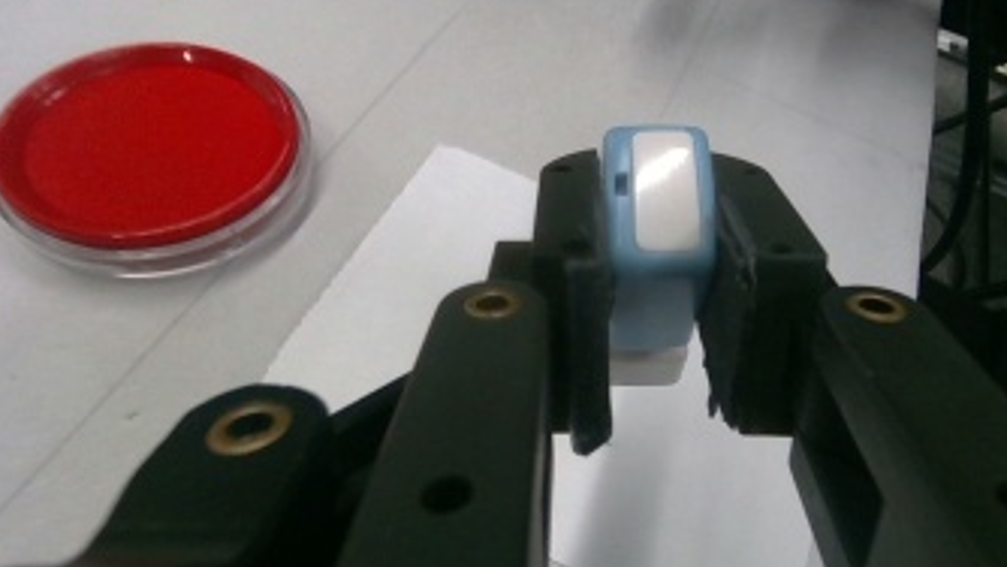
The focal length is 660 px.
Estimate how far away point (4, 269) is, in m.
0.17
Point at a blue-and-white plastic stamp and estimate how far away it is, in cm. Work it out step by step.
Pixel: (658, 170)
Edge pixels: (658, 128), (658, 351)
Apparent size = 351 - 128 = 223 px
True size ≈ 3.7 cm
Distance = focal length * true size / apparent size = 660 * 3.7 / 223 = 11.0 cm
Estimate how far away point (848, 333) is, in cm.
7.4
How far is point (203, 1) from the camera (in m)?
0.24
